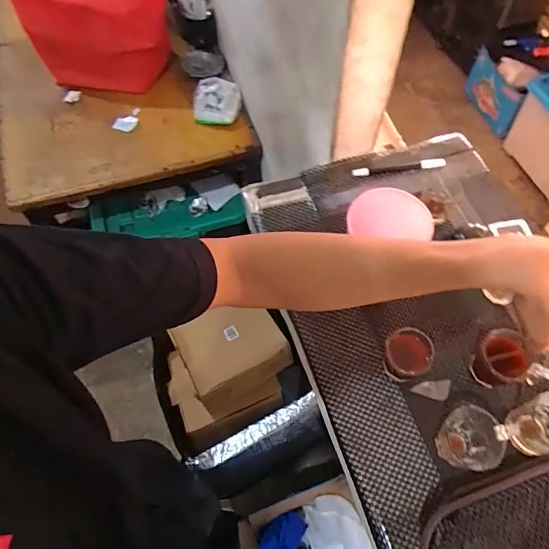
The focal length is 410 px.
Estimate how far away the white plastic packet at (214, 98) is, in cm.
104.4
